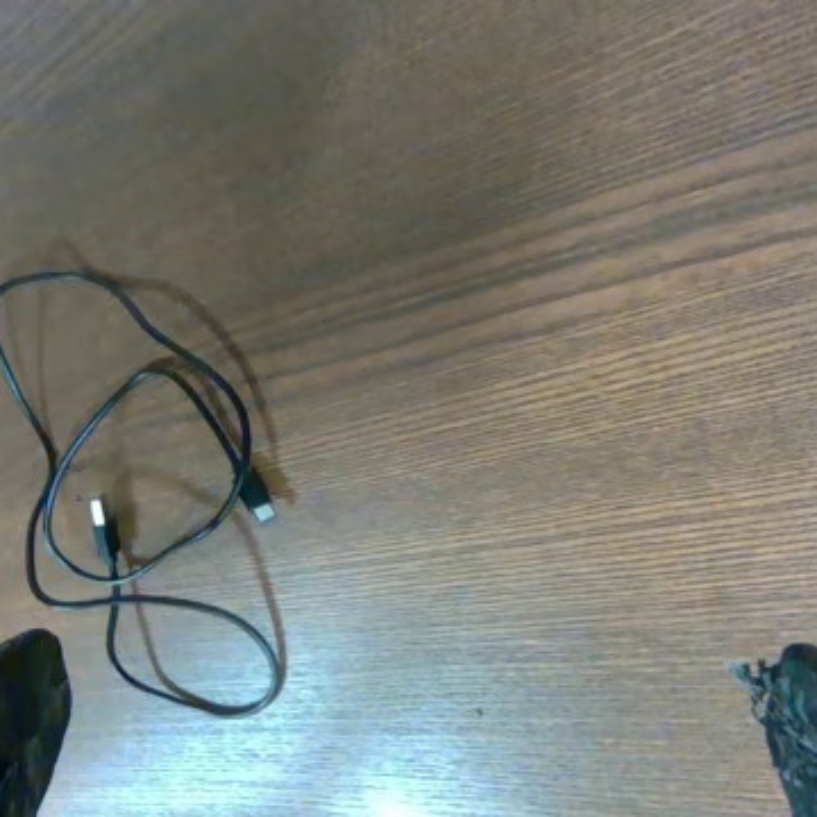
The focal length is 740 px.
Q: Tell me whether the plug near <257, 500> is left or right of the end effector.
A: Left
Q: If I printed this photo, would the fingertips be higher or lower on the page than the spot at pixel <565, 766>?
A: Higher
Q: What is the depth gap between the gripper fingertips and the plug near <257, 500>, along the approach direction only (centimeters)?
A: 19.1 cm
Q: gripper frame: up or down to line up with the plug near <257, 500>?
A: Down
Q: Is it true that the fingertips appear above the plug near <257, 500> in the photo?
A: No
